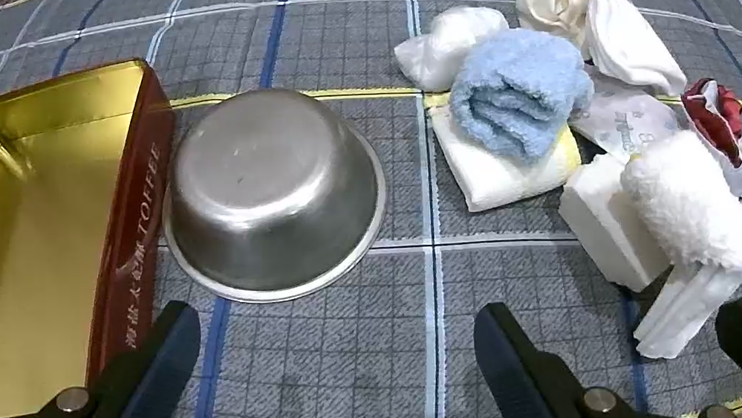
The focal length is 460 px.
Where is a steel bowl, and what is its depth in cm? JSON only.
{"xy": [275, 199], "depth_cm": 20.4}
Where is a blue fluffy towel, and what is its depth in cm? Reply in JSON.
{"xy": [518, 85], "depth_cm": 19.5}
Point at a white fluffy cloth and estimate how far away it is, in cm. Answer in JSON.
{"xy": [625, 48], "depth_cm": 23.1}
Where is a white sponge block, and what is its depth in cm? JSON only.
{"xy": [596, 209], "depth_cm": 19.8}
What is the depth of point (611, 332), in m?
0.18
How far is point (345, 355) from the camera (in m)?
0.20
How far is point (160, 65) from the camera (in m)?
0.33
